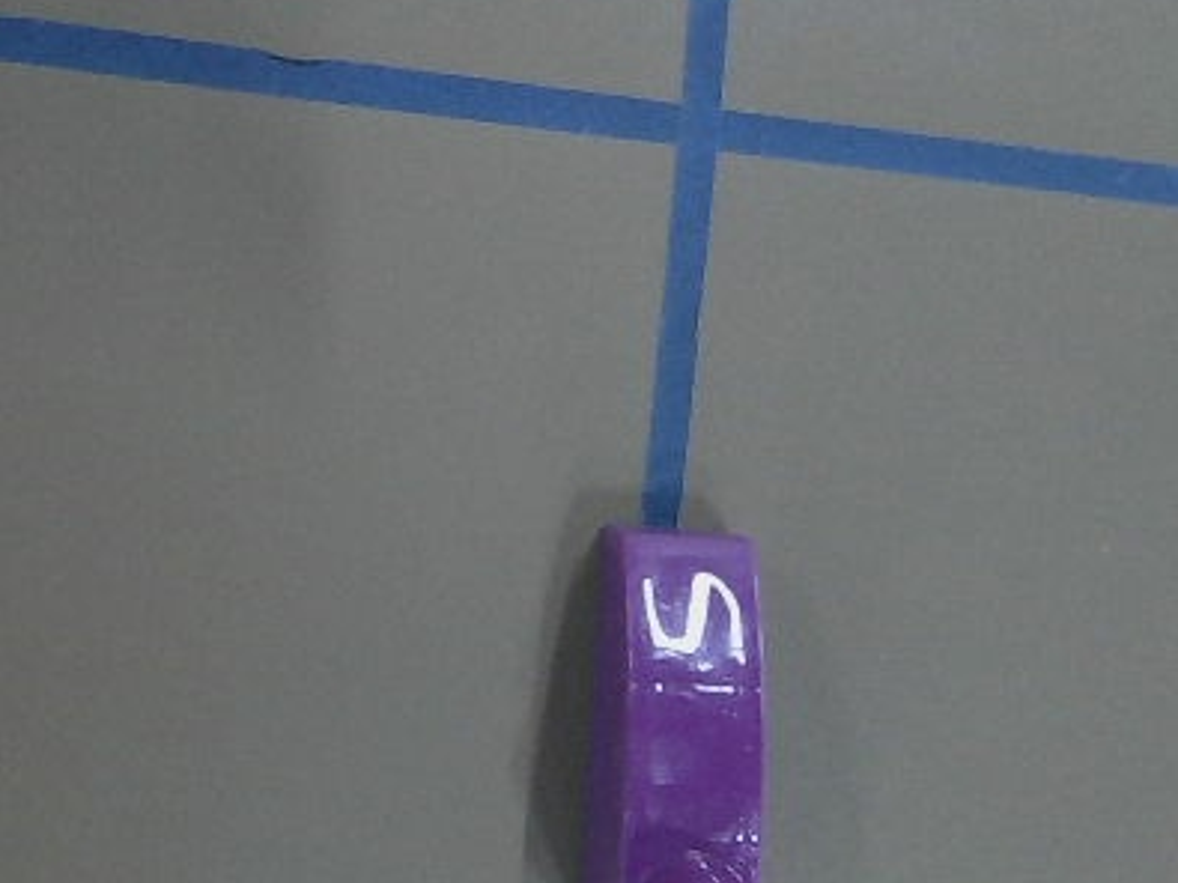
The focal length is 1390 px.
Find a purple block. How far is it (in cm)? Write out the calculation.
Pixel: (678, 765)
Endpoints: (591, 768), (764, 768)
Span in pixels = 764 - 591 = 173 px
Real span ≈ 3.8 cm
Depth = focal length × real span / span in pixels = 1390 × 3.8 / 173 = 30.5 cm
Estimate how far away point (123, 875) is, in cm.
31.5
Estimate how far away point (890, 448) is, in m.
0.340
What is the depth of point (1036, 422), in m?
0.346
